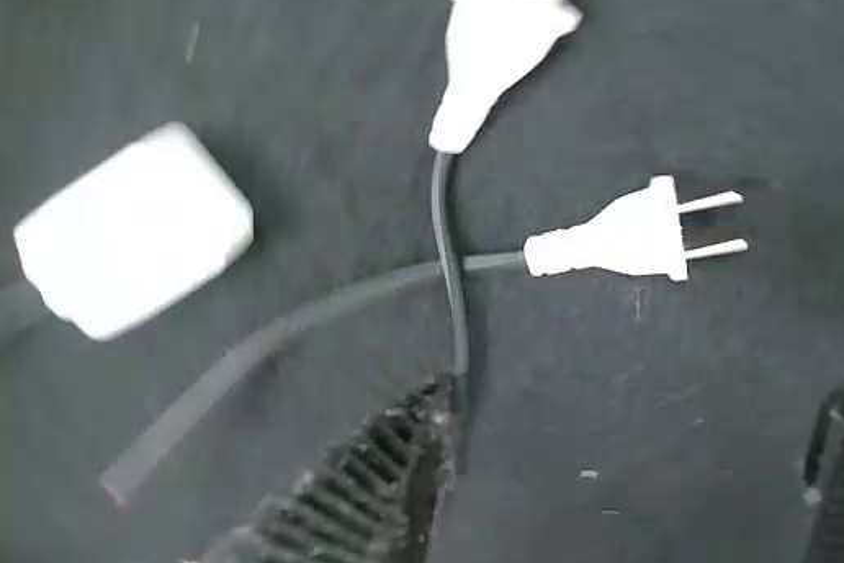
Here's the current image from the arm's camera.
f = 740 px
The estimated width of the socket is 3.8 cm.
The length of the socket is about 5.4 cm.
